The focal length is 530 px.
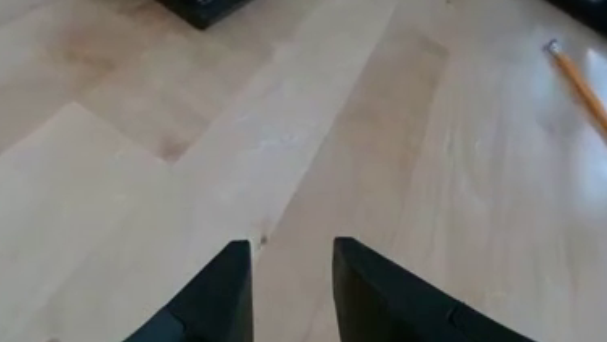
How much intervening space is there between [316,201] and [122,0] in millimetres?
137

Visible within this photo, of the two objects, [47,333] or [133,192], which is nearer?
[47,333]

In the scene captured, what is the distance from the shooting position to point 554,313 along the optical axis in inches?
9.98

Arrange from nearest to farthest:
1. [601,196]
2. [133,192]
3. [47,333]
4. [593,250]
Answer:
[47,333] < [133,192] < [593,250] < [601,196]

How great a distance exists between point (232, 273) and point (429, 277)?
0.16 meters

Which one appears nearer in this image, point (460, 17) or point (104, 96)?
point (104, 96)

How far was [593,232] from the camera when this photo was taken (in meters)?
0.32

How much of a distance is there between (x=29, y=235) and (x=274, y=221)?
9.0 cm

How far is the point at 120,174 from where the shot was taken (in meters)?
0.18

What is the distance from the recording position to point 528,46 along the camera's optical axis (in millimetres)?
473

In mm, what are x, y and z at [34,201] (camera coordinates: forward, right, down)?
(159, -86, 10)

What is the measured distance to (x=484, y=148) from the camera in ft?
1.06

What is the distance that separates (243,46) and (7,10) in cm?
11.4

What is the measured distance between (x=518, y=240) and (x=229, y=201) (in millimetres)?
158

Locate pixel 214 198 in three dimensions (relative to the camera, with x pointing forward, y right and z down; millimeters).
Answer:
(198, -34, 10)

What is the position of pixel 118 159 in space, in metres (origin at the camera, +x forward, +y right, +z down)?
(0.187, -0.068, -0.004)

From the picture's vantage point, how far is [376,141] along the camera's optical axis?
0.27m

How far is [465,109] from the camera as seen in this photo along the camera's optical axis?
0.34 meters

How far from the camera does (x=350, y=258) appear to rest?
9.6cm

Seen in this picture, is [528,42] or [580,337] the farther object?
[528,42]

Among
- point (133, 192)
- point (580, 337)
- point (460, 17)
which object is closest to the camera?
point (133, 192)

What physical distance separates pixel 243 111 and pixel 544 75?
0.31 m

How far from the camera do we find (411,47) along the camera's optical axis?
365mm
